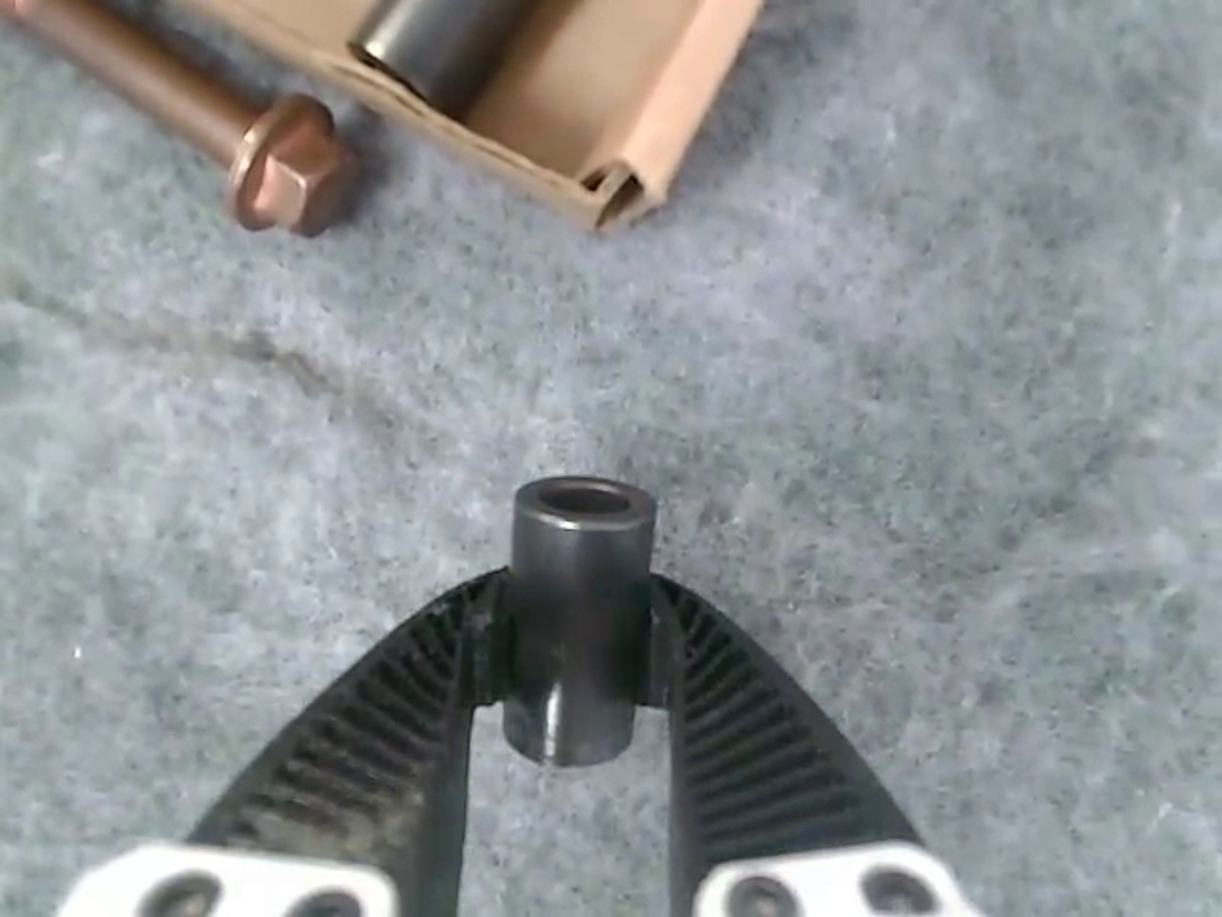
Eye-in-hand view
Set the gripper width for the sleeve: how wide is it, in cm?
1.9 cm
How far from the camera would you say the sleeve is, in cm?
11.1 cm
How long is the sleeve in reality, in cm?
3.9 cm
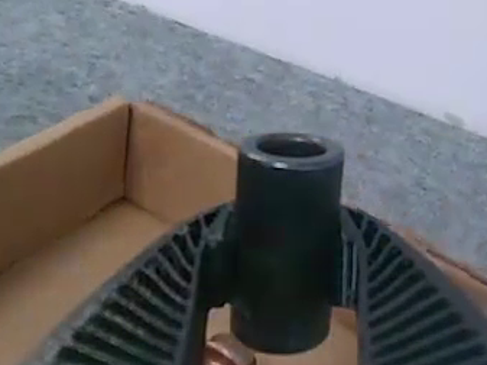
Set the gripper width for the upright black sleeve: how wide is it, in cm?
1.9 cm
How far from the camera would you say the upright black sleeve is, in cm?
11.1 cm
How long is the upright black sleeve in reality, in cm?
3.8 cm
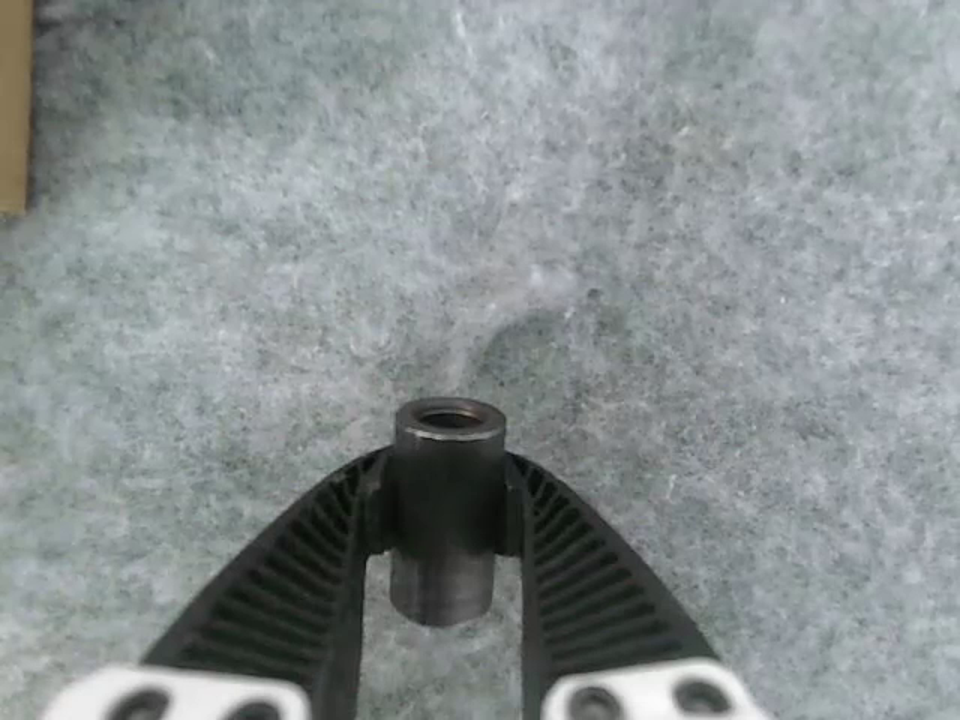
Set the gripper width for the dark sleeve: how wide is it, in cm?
2.0 cm
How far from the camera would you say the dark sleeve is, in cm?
11.0 cm
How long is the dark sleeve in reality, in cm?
3.8 cm
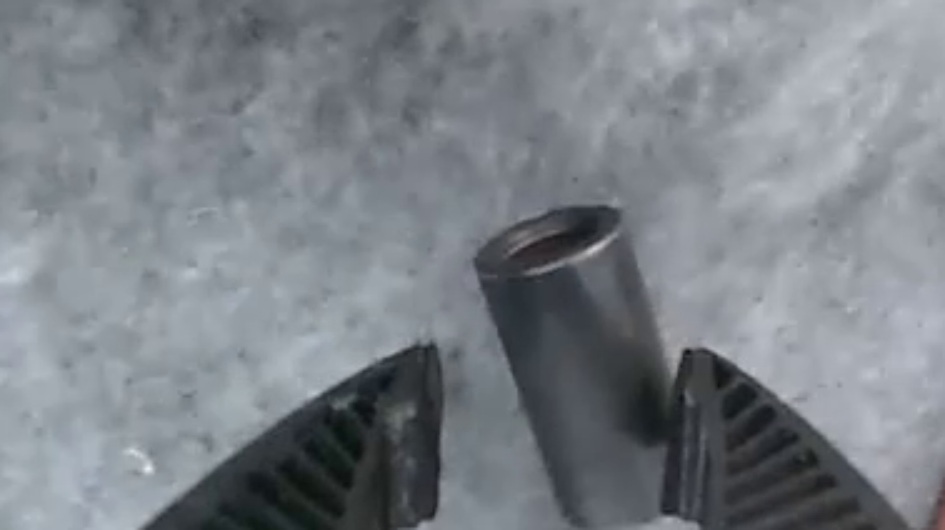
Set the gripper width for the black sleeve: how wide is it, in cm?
1.7 cm
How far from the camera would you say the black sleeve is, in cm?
12.3 cm
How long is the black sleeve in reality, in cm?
3.6 cm
